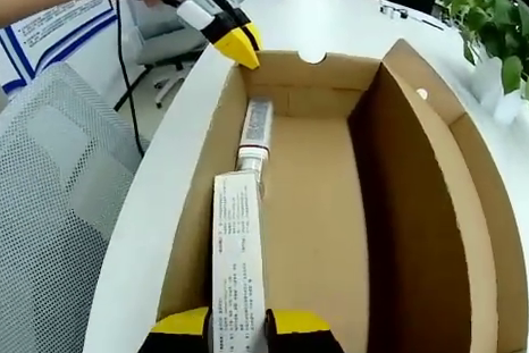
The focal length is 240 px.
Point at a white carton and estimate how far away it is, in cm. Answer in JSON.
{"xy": [240, 305], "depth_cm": 11.0}
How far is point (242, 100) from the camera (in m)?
0.230
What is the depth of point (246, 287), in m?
0.115
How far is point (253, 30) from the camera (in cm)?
20.3
